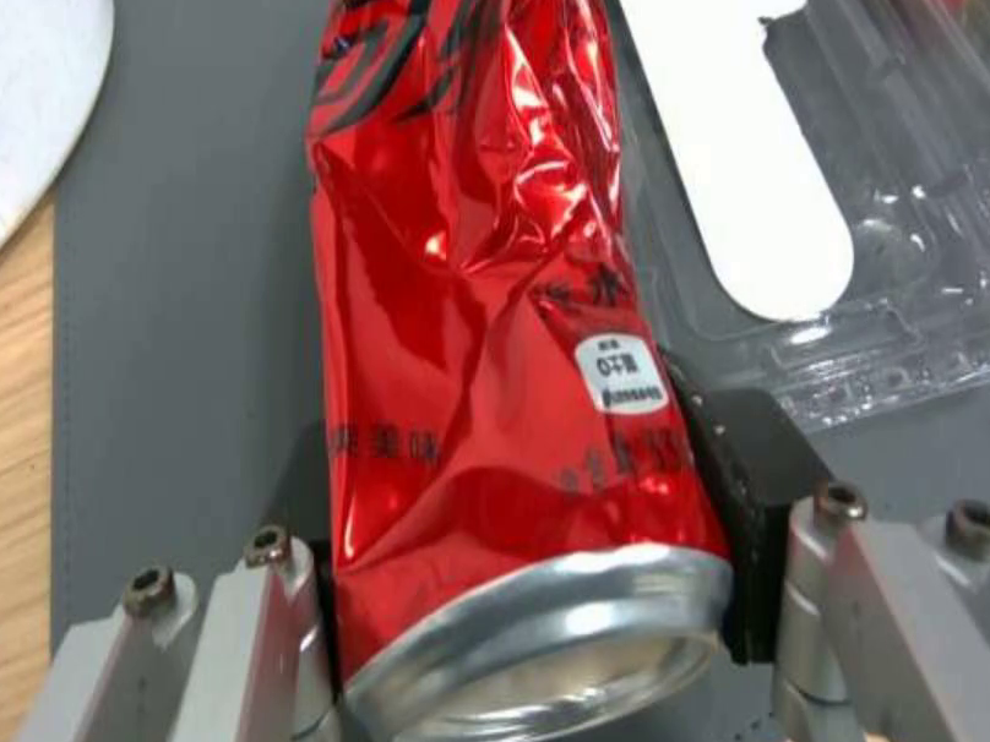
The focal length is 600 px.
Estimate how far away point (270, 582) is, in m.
0.076
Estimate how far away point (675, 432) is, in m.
0.088
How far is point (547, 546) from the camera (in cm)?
7.6
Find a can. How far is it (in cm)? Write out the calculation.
Location: (476, 277)
Opposite edges: (323, 339), (641, 314)
Apparent span = √((641 - 323)² + (339 - 314)²) = 319 px
Physical span ≈ 5.3 cm
Distance = focal length · physical span / apparent span = 600 · 5.3 / 319 = 10.0 cm
